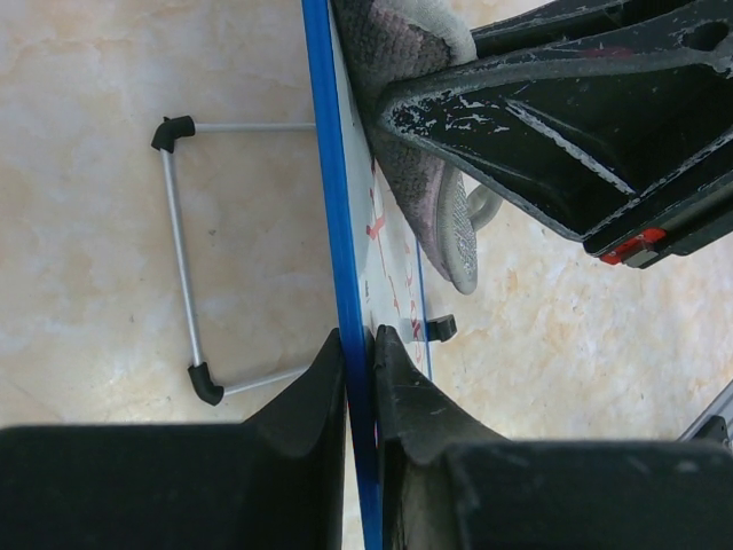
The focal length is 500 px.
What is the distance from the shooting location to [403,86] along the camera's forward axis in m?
0.133

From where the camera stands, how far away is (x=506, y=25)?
5.29 inches

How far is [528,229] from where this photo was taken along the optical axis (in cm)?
42.2

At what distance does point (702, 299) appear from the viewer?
1.936ft

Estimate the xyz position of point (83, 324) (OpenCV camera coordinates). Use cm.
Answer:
(-14.4, 2.5, 24.8)

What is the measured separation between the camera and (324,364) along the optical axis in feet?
0.365

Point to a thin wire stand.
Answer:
(178, 246)

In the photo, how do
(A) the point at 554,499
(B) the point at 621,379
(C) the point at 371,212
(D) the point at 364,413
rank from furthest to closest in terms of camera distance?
(B) the point at 621,379 → (C) the point at 371,212 → (D) the point at 364,413 → (A) the point at 554,499

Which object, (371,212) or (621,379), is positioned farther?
(621,379)

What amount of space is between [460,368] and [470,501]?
1.194 ft

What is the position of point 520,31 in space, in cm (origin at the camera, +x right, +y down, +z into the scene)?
(4.1, -6.6, 13.3)

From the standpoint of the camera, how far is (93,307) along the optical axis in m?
0.251

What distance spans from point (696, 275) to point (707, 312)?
2.08 inches

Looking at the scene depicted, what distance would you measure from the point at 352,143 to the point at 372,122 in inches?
0.61

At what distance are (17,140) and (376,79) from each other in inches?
7.61

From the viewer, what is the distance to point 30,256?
0.236 metres

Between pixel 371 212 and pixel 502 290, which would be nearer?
pixel 371 212

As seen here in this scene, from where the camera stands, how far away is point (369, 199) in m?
0.153
